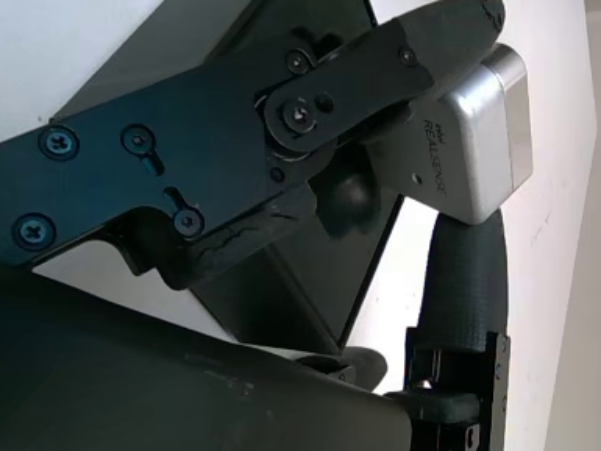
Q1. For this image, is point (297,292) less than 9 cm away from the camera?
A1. No

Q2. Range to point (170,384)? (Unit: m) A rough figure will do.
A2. 0.06 m

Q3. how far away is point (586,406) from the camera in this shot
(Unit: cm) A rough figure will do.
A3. 61 cm

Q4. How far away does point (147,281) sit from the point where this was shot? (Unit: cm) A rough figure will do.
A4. 15 cm

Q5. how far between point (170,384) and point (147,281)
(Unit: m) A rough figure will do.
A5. 0.09 m

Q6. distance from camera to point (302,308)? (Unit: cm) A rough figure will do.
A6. 15 cm

